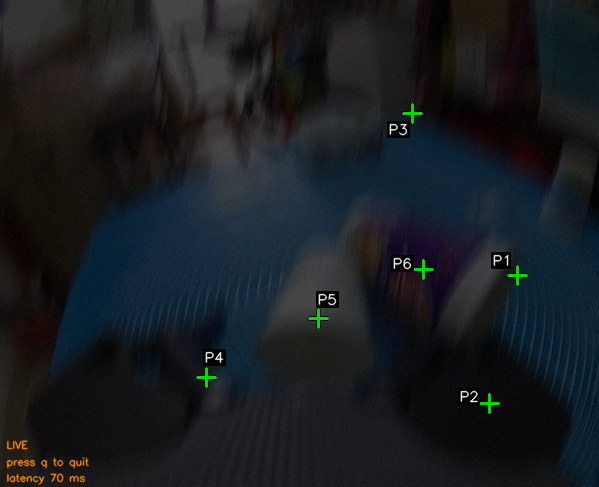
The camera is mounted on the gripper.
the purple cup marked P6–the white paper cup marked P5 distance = 0.07 m
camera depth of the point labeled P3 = 1.29 m
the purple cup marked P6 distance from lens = 0.15 m
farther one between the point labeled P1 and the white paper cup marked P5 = the point labeled P1
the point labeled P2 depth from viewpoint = 0.05 m
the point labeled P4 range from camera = 0.07 m
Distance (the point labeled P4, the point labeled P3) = 1.56 m
